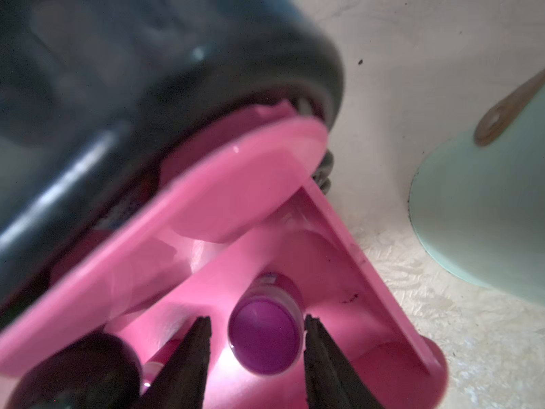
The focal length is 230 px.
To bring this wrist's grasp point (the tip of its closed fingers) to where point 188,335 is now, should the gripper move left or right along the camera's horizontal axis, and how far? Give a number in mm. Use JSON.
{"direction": "left", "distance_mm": 24}

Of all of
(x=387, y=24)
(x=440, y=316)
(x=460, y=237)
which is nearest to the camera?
(x=460, y=237)

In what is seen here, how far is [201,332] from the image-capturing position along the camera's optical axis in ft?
0.271

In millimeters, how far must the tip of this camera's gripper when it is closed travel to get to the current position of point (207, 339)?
21

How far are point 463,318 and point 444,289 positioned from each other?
0.021 metres

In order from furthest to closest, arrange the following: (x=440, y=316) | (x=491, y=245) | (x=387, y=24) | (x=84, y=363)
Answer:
(x=387, y=24) > (x=440, y=316) > (x=491, y=245) > (x=84, y=363)

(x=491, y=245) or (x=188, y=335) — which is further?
(x=491, y=245)

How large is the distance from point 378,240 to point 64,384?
19.3 centimetres

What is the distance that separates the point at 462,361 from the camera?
17.2cm

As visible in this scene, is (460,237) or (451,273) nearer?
(460,237)

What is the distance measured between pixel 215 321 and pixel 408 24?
262 millimetres

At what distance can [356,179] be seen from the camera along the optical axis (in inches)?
7.77

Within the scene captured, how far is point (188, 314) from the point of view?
5.47 inches

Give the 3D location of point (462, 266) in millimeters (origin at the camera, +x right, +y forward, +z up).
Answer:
(116, 150, -36)

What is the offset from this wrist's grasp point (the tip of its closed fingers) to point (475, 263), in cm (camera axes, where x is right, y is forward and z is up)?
(11.4, 3.6, 2.1)

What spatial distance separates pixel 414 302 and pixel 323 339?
0.136m

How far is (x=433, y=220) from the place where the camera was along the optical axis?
0.154 m

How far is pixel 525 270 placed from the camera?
0.097 m

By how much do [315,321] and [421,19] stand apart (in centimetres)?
23.8

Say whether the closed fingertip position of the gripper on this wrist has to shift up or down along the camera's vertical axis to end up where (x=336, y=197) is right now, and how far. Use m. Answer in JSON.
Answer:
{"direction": "up", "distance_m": 0.055}

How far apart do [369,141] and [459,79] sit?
7.7 cm

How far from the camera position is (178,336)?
14.0 cm

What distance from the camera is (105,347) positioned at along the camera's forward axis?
0.200ft

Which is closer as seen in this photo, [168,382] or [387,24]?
[168,382]

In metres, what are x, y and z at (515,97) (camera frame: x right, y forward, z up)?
(0.096, 0.098, 0.040)

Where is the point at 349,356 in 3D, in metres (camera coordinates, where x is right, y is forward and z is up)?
(0.042, 0.131, -0.079)

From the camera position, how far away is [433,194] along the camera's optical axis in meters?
0.154
